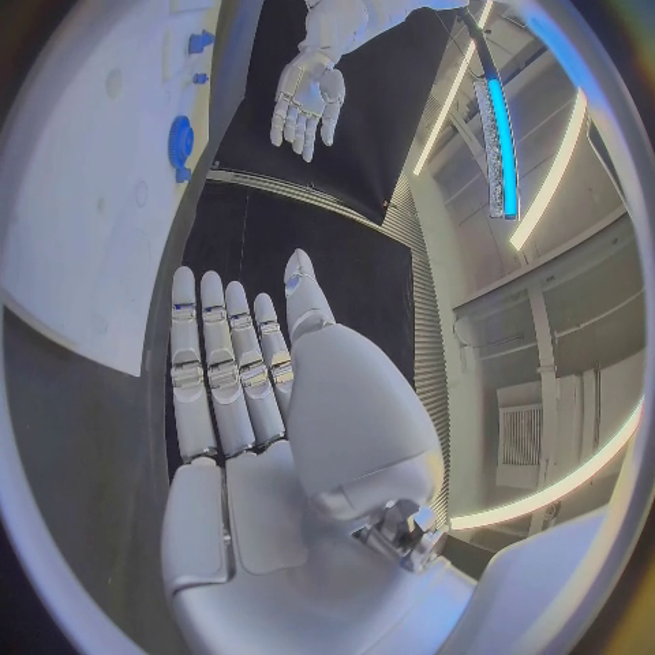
Measured from the camera, the surface at <471, 232> is 186cm away.
Straight-line distance, the surface at <435, 206> to the surface at <471, 232>: 57cm.
The camera is separated from the surface at <435, 206> by 196cm.
The segment joining the surface at <341, 264> and the surface at <429, 276> has a length of 101cm.
From where the picture was taken, the surface at <341, 264> is about 105cm away.
The camera's distance to the surface at <429, 276> is greater than its distance to the surface at <365, 202> by 32cm.
A straight line from the surface at <360, 319> to the surface at <335, 283> would be 23cm long.
